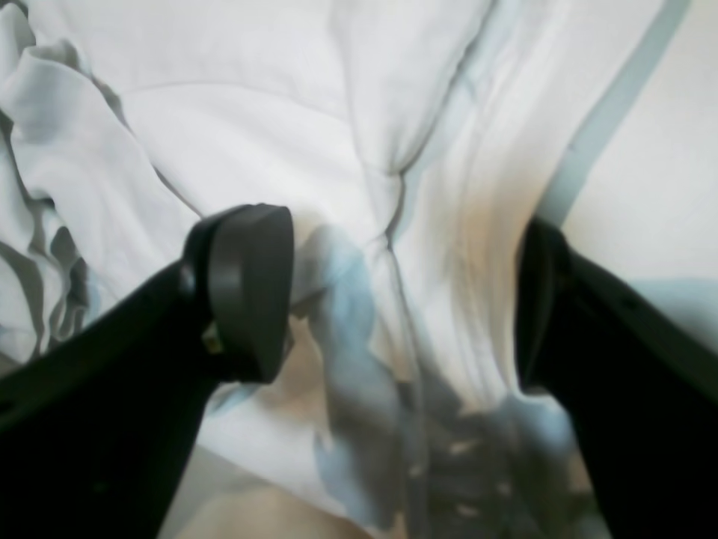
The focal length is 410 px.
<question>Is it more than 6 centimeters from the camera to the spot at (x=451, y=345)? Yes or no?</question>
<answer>Yes</answer>
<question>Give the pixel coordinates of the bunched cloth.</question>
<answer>(x=245, y=112)</answer>
